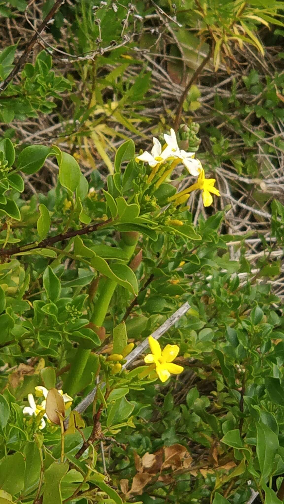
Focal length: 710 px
For the green leaf at (266, 448), the width is 2.5 centimeters.
The width across the grey weathered stick at (137, 353) works out to 1.0 centimeters.
The camera's distance to the green stem at (97, 321) comes out to 85.1 centimeters.
